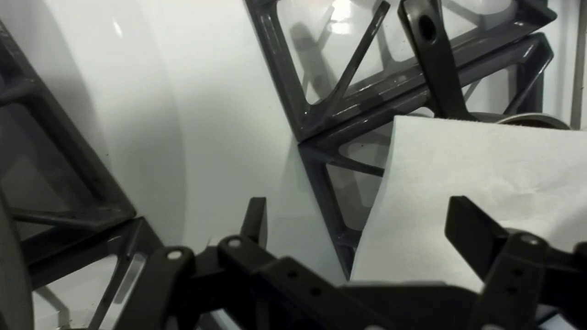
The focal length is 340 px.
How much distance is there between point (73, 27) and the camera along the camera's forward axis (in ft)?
0.701

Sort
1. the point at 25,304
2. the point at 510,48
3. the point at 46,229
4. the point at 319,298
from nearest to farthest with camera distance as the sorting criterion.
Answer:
the point at 319,298 < the point at 25,304 < the point at 46,229 < the point at 510,48

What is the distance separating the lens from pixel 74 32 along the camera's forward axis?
0.215m

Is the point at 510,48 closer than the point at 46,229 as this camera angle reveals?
No

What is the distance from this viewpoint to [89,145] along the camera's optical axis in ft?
0.791

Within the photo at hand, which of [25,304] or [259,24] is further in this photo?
[259,24]

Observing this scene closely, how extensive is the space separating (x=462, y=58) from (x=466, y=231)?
0.221 meters

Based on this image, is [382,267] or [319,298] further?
[382,267]

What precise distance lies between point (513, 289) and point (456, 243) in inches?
2.72

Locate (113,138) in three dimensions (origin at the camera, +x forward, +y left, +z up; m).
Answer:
(0.245, 0.132, 0.021)

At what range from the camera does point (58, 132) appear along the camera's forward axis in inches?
8.88

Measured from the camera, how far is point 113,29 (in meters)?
0.220

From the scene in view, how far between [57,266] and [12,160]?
0.285 ft

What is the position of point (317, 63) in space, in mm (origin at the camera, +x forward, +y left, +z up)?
(296, -19, 91)

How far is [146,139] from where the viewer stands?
0.829 feet

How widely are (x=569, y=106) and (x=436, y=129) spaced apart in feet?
0.885

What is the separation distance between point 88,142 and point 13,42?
72 millimetres

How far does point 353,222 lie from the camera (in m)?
0.363

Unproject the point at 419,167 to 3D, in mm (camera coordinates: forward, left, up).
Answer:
(218, -80, -1)

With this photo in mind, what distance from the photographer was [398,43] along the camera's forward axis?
1.020 feet

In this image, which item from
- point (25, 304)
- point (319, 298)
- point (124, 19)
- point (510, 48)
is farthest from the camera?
point (510, 48)

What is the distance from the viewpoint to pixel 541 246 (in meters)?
0.112

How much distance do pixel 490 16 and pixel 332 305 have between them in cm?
35.3
